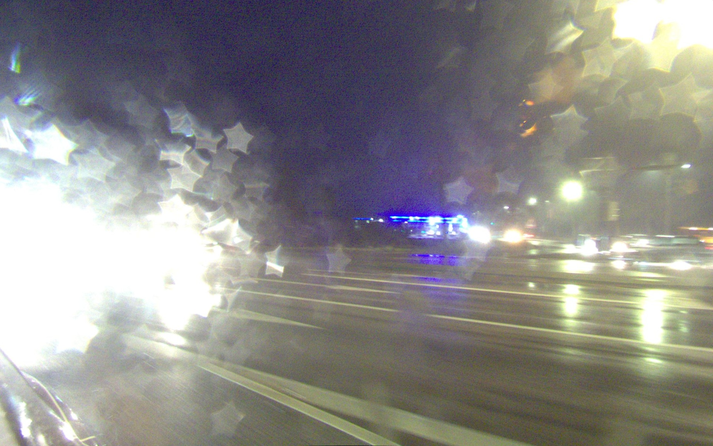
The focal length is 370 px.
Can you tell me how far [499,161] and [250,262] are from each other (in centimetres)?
3921

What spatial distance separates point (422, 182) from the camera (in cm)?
3657

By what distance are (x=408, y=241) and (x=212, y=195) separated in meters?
30.0

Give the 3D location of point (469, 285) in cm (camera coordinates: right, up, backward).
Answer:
(311, -163, -972)

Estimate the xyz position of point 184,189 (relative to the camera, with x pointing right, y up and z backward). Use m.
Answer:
(-26.55, 4.96, -59.12)

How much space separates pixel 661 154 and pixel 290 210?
118ft

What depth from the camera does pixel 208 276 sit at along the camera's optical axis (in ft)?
36.7

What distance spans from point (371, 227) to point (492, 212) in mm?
15236

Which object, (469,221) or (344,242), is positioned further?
(469,221)

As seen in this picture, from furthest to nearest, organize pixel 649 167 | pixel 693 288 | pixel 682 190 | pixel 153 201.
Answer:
pixel 682 190 > pixel 153 201 > pixel 649 167 > pixel 693 288

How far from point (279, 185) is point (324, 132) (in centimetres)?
4566

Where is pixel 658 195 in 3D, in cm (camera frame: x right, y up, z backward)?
(4977, 417, -6004)

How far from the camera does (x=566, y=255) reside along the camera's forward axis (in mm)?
23283

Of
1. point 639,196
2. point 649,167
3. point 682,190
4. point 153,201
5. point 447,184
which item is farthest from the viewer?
point 682,190

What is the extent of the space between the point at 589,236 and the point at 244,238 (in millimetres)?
30673

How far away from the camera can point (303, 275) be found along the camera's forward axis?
11.1 metres

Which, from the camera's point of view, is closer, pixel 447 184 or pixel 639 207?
pixel 447 184

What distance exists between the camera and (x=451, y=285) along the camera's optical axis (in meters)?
9.58

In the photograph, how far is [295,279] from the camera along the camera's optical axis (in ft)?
34.6

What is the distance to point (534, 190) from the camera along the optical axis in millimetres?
24192

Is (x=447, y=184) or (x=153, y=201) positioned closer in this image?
(x=447, y=184)

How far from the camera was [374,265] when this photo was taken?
46.8ft

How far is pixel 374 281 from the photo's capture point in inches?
403
